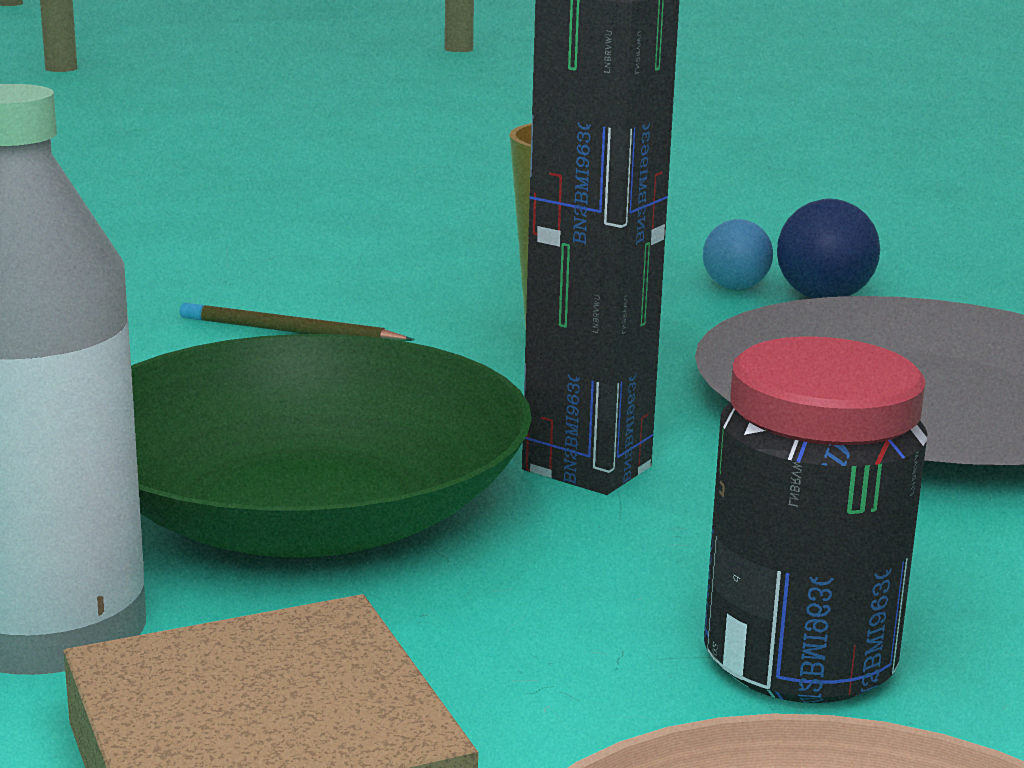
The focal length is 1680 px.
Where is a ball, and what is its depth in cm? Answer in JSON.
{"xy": [828, 249], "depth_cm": 91.0}
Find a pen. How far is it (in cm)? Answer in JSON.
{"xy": [283, 322], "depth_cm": 87.1}
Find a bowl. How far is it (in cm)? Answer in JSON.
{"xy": [317, 440], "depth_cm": 72.7}
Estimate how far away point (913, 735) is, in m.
0.457
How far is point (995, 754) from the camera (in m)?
0.449
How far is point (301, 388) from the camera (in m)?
0.740
